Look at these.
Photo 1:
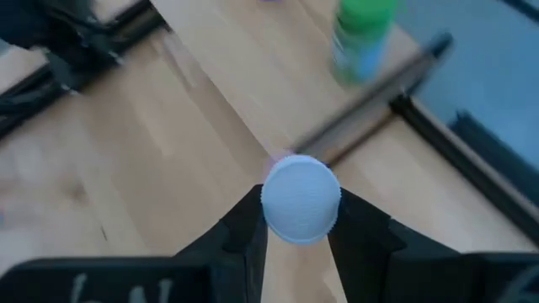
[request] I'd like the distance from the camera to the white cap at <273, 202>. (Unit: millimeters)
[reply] 87
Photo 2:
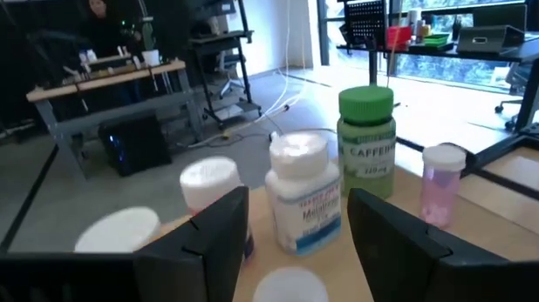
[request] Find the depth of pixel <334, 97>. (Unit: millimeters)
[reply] 2800
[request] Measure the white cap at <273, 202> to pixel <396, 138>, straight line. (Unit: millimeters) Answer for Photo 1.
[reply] 367
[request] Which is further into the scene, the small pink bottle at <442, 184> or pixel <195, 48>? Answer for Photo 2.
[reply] pixel <195, 48>
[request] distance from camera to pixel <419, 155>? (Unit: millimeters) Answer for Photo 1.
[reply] 389
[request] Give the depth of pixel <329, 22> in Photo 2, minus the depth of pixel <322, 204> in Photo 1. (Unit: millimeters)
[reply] 3587
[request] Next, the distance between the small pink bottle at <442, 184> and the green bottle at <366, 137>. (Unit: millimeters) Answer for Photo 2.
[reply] 65
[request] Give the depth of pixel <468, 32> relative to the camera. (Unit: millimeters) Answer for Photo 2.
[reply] 1570
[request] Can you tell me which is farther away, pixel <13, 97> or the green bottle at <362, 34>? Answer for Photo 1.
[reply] pixel <13, 97>
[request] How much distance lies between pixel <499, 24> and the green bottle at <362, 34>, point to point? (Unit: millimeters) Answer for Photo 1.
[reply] 1469
